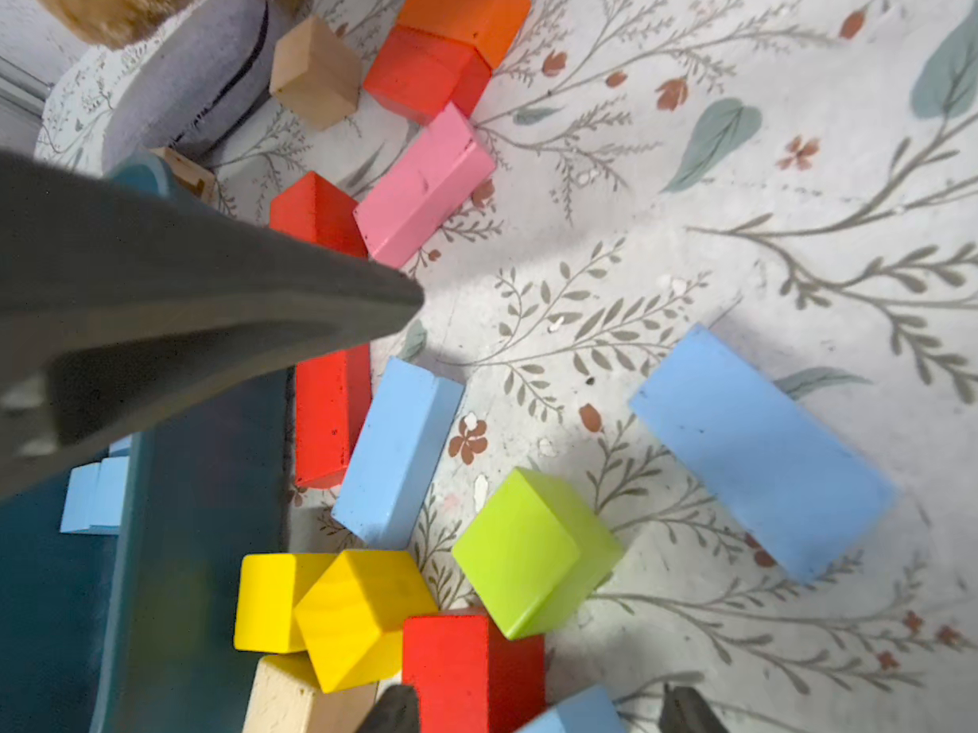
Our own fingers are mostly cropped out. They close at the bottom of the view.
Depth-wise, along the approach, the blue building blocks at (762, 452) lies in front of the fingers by fifty millimetres.
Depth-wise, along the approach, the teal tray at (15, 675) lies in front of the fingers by one hundred six millimetres.
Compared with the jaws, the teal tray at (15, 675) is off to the left.
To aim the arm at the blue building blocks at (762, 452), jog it fifty-two millimetres right and twenty-three millimetres up.
